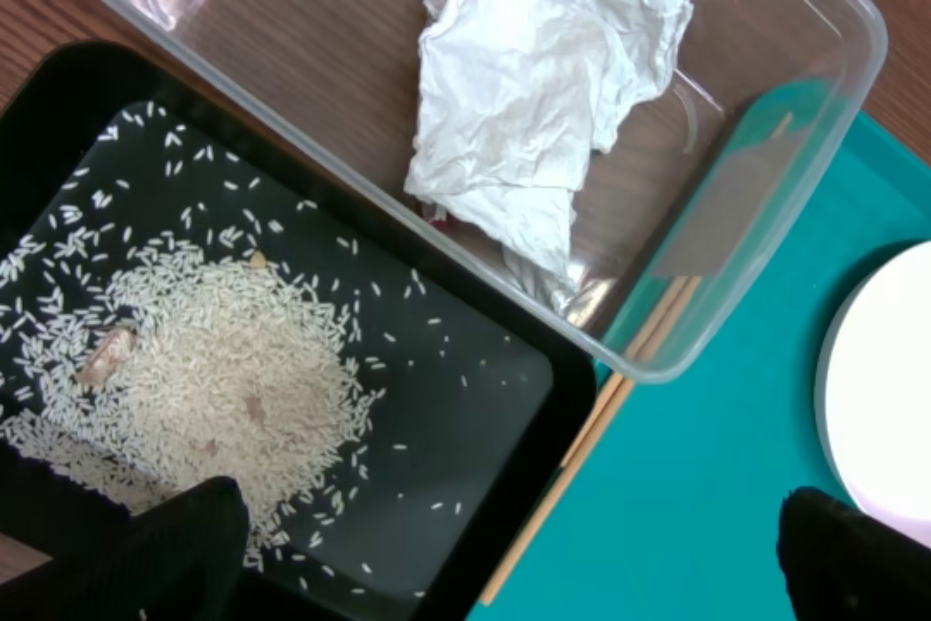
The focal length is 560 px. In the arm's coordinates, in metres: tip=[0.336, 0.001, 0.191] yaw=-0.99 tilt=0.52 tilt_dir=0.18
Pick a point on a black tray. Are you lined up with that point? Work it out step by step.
Black tray: pixel (488, 432)
Going straight down, the gripper lands at: (432, 383)
Error right in the image ≈ 0.028 m
Error up in the image ≈ -0.026 m
Image right, in the arm's axes = (cos(yaw), sin(yaw)) = (cos(-0.99), sin(-0.99)) = (0.549, -0.836)
Image up, in the arm's axes = (-sin(yaw), cos(yaw)) = (0.836, 0.549)
Move = error right × image right + error up × image up = 0.028 × (0.549, -0.836) + (-0.026) × (0.836, 0.549) = (-0.006, -0.038) m
Target = tip + move = (0.336, 0.001) + (-0.006, -0.038) = (0.330, -0.037) m
Distance to move = √((-0.006)² + (-0.038)²) = 0.038 m
Lined up (within 0.02 m)? 0.038 ≥ 0.02, so no
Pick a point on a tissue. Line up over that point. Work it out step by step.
Tissue: pixel (542, 68)
Going straight down, the gripper lands at: (432, 383)
Error right in the image ≈ 0.043 m
Error up in the image ≈ 0.145 m
Image right, in the arm's axes = (cos(yaw), sin(yaw)) = (cos(-0.99), sin(-0.99)) = (0.549, -0.836)
Image up, in the arm's axes = (-sin(yaw), cos(yaw)) = (0.836, 0.549)
Move = error right × image right + error up × image up = 0.043 × (0.549, -0.836) + 0.145 × (0.836, 0.549) = (0.145, 0.044) m
Target = tip + move = (0.336, 0.001) + (0.145, 0.044) = (0.481, 0.045) m
Distance to move = √(0.145² + 0.044²) = 0.152 m
Lined up to begin with (within 0.02 m)? 0.152 ≥ 0.02, so no
